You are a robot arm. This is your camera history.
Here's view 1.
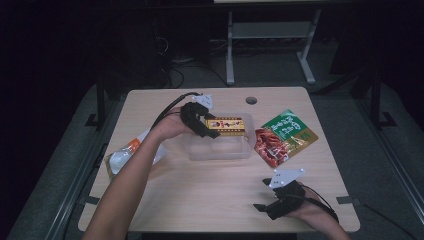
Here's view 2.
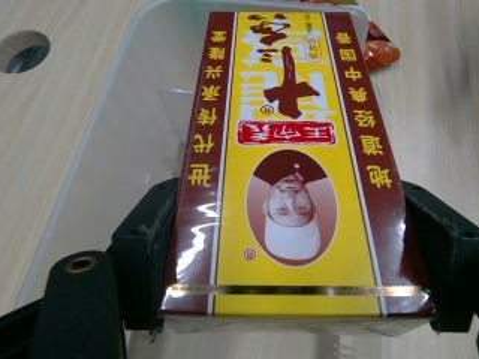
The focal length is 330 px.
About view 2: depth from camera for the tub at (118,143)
about 6.7 inches
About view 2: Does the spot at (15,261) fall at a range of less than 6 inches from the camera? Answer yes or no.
no
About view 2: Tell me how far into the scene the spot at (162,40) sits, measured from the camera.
about 7.5 inches
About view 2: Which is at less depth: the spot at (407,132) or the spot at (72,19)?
the spot at (407,132)
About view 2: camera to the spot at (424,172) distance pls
about 9.1 inches
